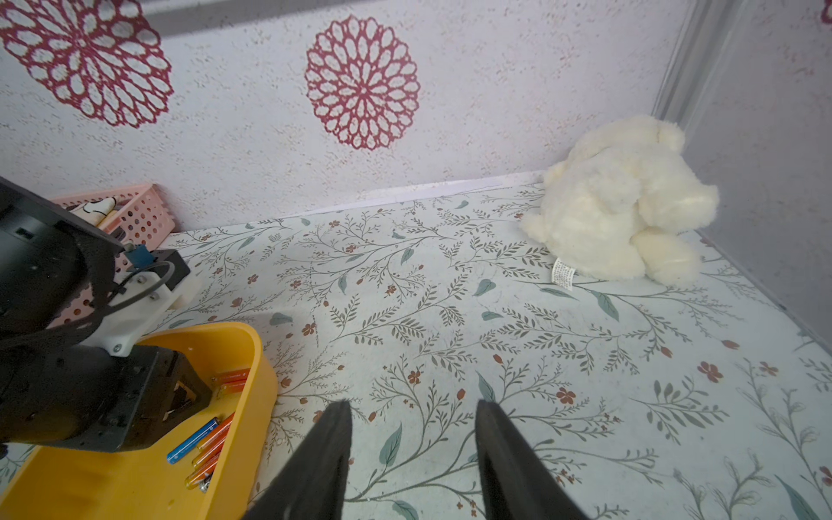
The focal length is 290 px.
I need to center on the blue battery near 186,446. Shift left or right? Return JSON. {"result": "left"}
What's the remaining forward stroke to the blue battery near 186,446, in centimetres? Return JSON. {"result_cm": 10}
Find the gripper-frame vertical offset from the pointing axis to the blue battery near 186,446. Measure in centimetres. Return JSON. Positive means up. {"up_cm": -18}
